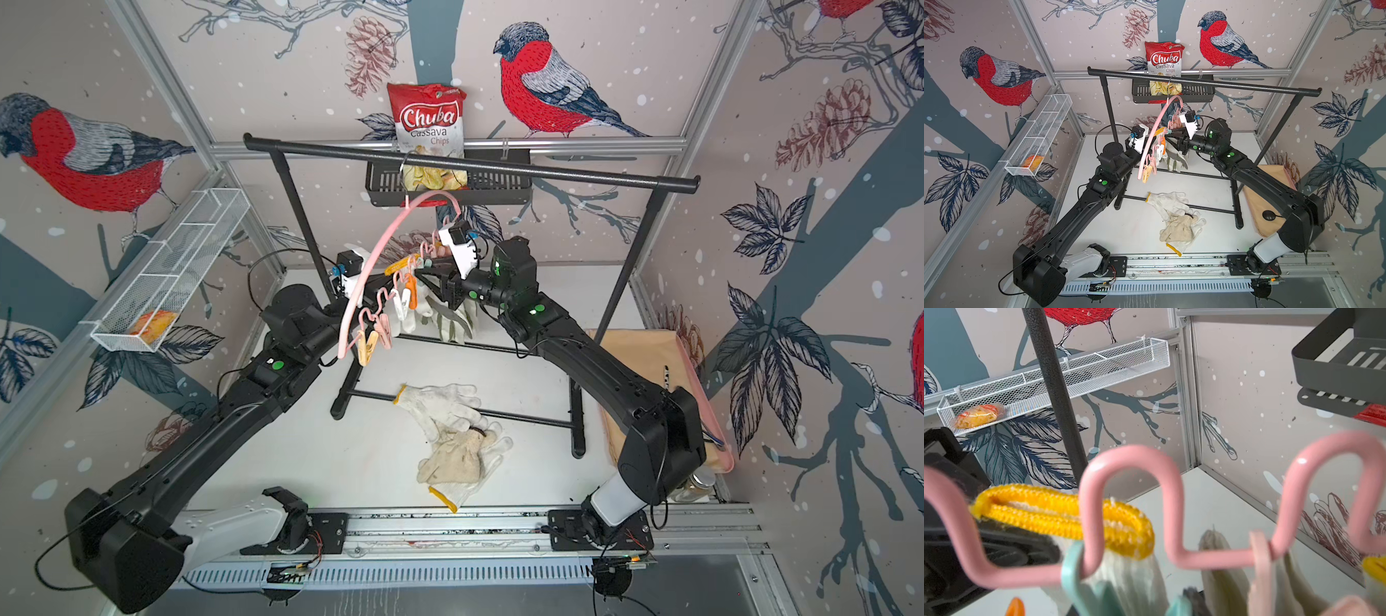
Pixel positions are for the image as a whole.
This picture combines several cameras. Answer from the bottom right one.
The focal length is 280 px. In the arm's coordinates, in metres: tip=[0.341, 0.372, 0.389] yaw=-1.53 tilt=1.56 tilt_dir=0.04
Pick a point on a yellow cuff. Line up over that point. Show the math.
Yellow cuff: at (1064, 519)
Going straight down, the gripper lands at: (1137, 599)
Gap right in the image ≈ -0.024 m
Gap up in the image ≈ 0.015 m
Image right, in the arm's axes = (cos(yaw), sin(yaw)) = (cos(-1.53), sin(-1.53)) = (0.041, -0.999)
Image up, in the arm's axes = (-sin(yaw), cos(yaw)) = (0.999, 0.041)
Move = gap right · image right + gap up · image up = -0.024 · (0.041, -0.999) + 0.015 · (0.999, 0.041) = (0.014, 0.025) m
Target = tip + move = (0.341, 0.372) + (0.014, 0.025) = (0.355, 0.397) m
Distance to move = √(0.014² + 0.025²) = 0.029 m
Lined up already (within 0.02 m)? 0.029 ≥ 0.02, so no
